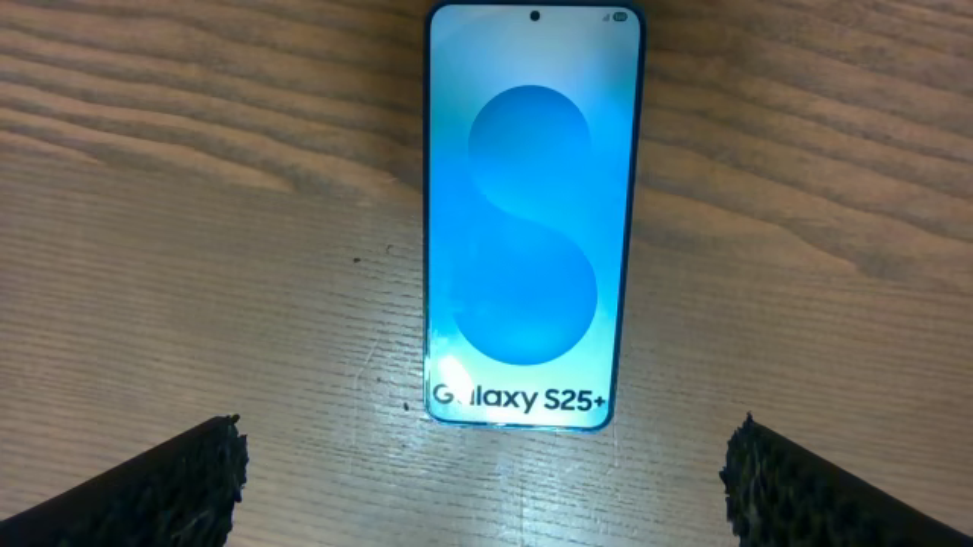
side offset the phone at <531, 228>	right 15 mm
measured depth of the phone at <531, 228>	179 mm
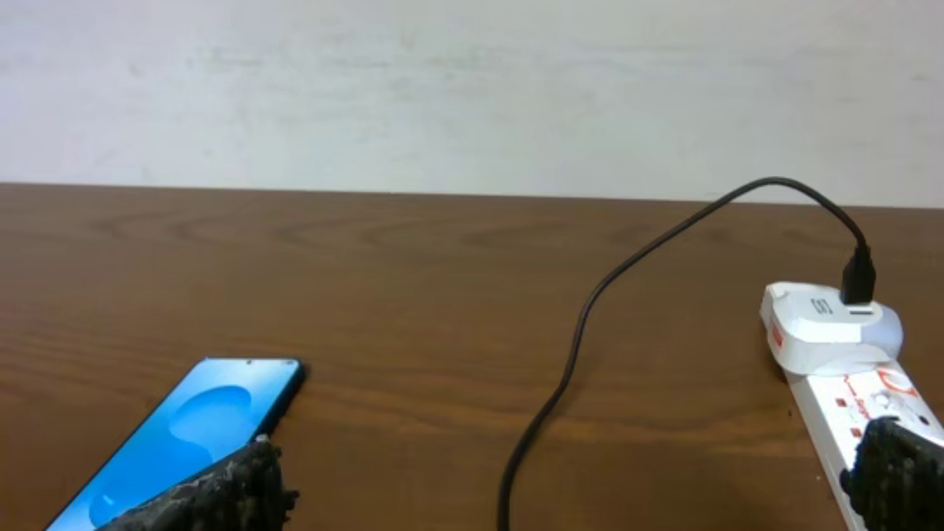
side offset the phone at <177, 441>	left 213 mm
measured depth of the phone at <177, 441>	317 mm
